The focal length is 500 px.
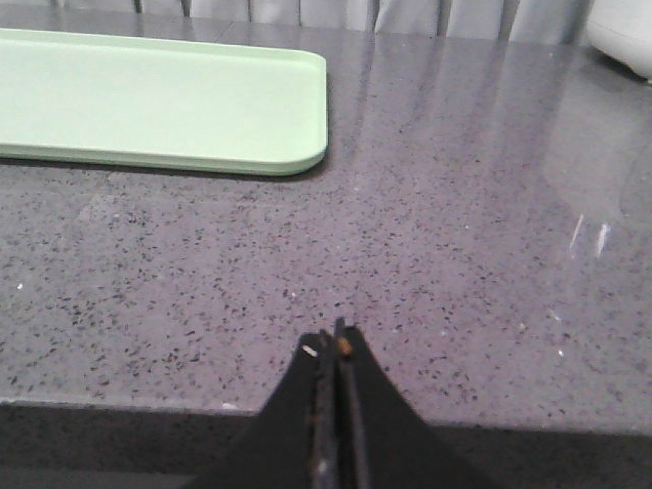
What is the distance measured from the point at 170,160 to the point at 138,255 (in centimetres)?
8.3

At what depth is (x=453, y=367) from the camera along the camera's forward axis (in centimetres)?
19.4

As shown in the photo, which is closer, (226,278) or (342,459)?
(342,459)

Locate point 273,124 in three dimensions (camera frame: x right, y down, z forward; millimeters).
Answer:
(-40, -90, 378)

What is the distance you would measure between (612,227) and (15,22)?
0.663 metres

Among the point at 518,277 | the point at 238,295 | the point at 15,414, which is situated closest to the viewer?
the point at 15,414

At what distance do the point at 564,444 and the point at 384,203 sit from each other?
15.8cm

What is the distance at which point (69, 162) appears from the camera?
1.011ft

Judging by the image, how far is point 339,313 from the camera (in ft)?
0.705

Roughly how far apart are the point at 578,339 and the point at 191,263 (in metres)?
0.171

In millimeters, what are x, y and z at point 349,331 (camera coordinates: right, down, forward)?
(5, 20, 115)

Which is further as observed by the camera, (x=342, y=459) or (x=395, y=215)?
(x=395, y=215)

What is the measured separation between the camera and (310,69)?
0.506 meters

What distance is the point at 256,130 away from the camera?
1.201 feet

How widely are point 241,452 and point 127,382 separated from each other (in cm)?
12.3

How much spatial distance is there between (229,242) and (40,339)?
9.2 centimetres

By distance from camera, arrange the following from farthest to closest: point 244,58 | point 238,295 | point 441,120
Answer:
1. point 244,58
2. point 441,120
3. point 238,295

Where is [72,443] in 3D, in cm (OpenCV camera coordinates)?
(-8.6, 6.7, 17.4)

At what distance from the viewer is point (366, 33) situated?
0.685 m

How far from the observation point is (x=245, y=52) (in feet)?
1.691

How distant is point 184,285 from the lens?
0.222m

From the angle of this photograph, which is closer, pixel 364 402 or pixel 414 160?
pixel 364 402

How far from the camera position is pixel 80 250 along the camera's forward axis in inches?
9.36
